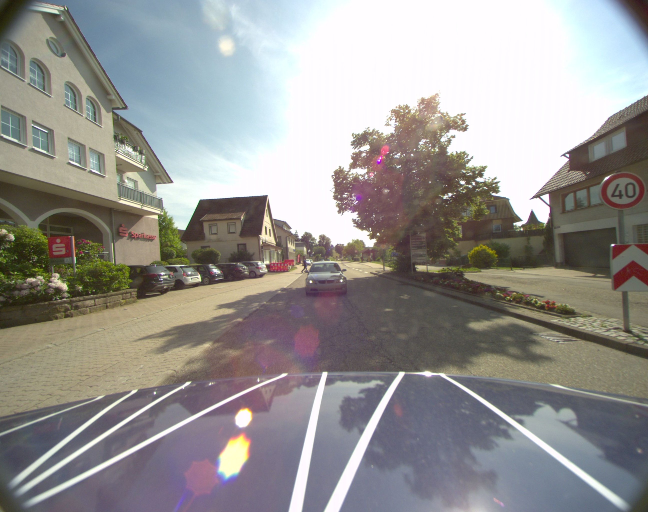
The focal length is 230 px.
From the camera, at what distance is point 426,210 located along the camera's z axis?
53.0 ft

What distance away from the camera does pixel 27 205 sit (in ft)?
34.8

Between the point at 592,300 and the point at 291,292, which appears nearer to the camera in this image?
the point at 592,300

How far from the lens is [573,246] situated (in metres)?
15.9

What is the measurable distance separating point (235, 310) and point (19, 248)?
23.0 ft

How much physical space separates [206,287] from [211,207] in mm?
20188

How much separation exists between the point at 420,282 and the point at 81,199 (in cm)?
1862

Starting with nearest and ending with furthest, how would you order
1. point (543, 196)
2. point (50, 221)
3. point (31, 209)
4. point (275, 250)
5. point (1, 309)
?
point (1, 309) → point (31, 209) → point (50, 221) → point (543, 196) → point (275, 250)

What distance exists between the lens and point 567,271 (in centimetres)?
1493

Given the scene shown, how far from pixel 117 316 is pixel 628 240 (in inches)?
938

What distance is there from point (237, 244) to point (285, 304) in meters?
22.0

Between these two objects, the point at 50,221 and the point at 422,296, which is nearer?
the point at 422,296

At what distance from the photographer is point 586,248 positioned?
49.2 ft

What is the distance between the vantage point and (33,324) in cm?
627

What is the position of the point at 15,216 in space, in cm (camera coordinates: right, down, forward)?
(-1387, -187, 1020)

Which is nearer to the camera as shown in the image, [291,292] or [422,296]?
[422,296]

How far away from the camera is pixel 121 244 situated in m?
15.4

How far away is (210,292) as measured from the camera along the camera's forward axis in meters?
13.1

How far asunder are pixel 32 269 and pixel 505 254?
41967mm

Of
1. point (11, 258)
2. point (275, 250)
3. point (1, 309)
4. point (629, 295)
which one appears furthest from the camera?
point (275, 250)

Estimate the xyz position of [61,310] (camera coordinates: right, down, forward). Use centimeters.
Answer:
(-780, 154, 672)

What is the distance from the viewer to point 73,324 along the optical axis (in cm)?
680

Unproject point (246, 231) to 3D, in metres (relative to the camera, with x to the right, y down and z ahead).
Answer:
(-9.81, -3.38, 28.19)
